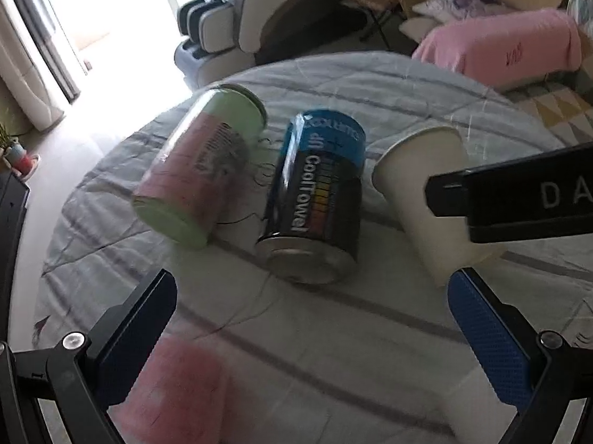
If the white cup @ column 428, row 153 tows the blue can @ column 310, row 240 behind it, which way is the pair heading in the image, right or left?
right

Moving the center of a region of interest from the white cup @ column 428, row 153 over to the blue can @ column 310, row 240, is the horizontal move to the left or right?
left

